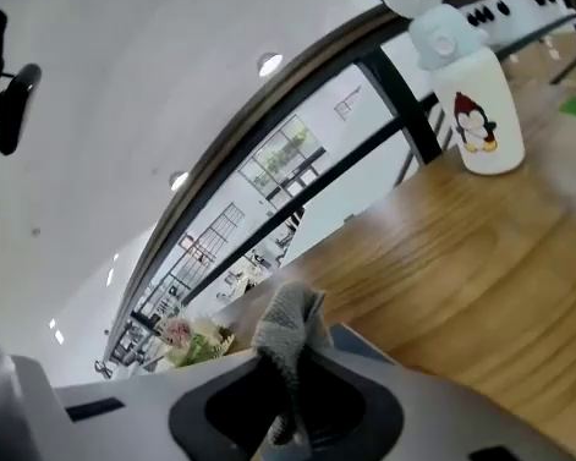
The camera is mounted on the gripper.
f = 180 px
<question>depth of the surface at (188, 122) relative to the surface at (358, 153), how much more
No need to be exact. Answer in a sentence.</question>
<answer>Measured from the camera, the surface at (188, 122) sits behind the surface at (358, 153) by 321 centimetres.</answer>
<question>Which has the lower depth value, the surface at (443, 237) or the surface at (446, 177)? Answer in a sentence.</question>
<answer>In the depth comparison of the surface at (443, 237) and the surface at (446, 177), the closer one is the surface at (443, 237).</answer>
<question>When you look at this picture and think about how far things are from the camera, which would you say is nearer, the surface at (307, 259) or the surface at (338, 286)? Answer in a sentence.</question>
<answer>For the surface at (307, 259) versus the surface at (338, 286), closer to the camera is the surface at (338, 286).</answer>
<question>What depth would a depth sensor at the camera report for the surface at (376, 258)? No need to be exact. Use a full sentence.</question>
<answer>The distance from the camera to the surface at (376, 258) comes out to 20 centimetres.</answer>
